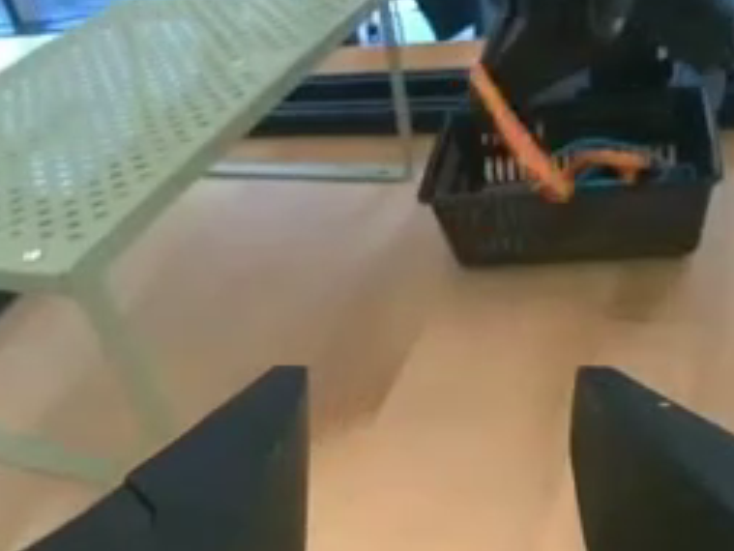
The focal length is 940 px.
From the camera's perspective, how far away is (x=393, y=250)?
0.57 metres

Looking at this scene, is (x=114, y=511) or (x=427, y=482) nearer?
(x=114, y=511)

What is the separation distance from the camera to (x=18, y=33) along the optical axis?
12.679 ft

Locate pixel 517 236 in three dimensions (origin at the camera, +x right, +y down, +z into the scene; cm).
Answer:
(8.1, -2.1, 50.9)

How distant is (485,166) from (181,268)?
20.7cm

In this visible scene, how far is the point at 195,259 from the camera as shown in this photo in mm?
618

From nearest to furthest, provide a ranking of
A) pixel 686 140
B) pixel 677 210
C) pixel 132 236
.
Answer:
pixel 132 236
pixel 677 210
pixel 686 140

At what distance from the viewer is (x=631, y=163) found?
0.51 meters

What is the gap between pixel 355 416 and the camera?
45.9 cm

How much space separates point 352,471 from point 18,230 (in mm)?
180

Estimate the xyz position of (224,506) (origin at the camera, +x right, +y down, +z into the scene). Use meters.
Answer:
(-0.011, 0.017, 0.071)

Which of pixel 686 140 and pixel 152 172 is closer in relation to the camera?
pixel 152 172

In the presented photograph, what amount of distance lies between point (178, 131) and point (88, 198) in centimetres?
6.2

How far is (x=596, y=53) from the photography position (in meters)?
0.42

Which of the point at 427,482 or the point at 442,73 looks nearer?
the point at 427,482

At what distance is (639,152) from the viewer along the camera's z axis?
1.682 feet

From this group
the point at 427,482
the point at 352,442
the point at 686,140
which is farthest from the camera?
the point at 686,140

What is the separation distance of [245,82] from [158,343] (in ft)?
0.55

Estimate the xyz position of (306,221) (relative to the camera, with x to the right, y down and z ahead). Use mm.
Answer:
(-41, -36, 629)

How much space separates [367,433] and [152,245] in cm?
26.5

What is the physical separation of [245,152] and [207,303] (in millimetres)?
205

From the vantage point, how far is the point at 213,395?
0.49 metres

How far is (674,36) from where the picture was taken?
0.38 m
